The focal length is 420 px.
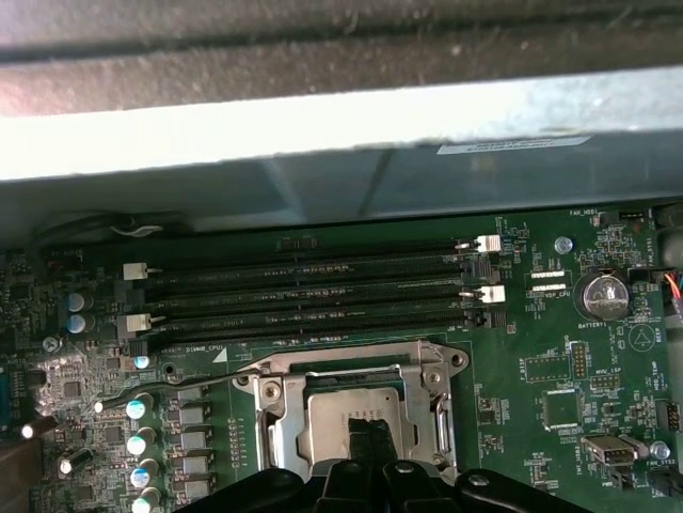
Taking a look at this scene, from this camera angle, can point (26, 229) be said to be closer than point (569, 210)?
Yes

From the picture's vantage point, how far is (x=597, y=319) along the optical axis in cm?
18.3

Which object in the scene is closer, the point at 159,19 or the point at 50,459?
the point at 159,19

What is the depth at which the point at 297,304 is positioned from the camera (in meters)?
0.183

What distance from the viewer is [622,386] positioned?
187 millimetres

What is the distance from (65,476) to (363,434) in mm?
135

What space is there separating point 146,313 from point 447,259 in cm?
12.7

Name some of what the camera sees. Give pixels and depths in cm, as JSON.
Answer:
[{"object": "seated cpu", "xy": [331, 421], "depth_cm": 17.6}, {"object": "cover", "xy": [286, 428], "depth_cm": 17.5}]

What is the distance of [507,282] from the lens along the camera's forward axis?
0.187m

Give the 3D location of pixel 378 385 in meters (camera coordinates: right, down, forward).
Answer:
(0.015, 0.052, 0.179)

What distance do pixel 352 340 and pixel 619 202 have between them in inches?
5.23

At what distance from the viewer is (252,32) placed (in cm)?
3.6

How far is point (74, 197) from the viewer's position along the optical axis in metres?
0.120

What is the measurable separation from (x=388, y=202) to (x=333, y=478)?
90 millimetres

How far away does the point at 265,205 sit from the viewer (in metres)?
0.151

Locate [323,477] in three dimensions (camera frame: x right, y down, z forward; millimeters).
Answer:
(-5, 55, 107)

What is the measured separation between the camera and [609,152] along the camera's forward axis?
97 mm
